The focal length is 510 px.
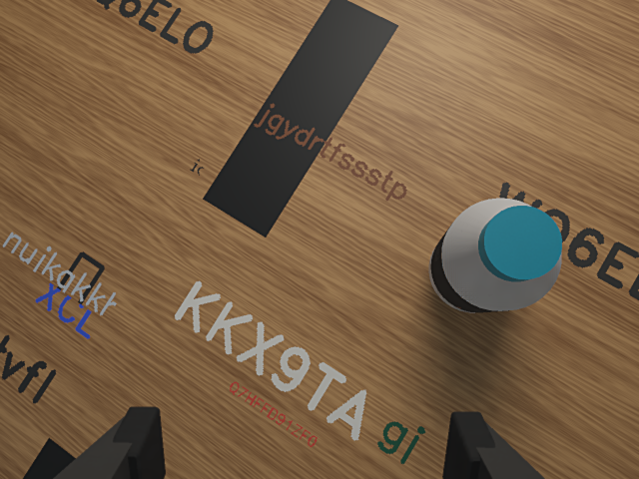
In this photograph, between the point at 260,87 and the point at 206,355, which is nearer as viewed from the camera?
the point at 206,355

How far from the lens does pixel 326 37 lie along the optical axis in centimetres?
35.2

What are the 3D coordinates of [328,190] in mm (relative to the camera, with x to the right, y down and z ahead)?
(6, -33, 334)

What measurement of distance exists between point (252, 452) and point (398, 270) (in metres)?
0.14

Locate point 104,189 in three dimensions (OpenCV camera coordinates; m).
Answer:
(-0.151, -0.035, 0.354)

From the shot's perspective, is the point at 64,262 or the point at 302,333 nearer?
the point at 302,333

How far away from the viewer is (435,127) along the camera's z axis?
1.090 feet

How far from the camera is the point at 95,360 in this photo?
336 millimetres

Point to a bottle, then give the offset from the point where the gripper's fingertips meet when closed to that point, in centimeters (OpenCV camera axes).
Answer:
(496,257), offset (7.4, -3.9, 8.8)

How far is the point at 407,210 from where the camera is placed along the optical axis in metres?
0.33

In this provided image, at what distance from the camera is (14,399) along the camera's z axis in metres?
0.34

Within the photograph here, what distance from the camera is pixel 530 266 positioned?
7.88 inches

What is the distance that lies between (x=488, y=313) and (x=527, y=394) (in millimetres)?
52

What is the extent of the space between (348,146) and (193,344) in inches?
6.53

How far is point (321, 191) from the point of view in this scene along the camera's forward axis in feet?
1.10

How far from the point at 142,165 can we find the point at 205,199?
53 mm

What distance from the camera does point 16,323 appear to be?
346mm
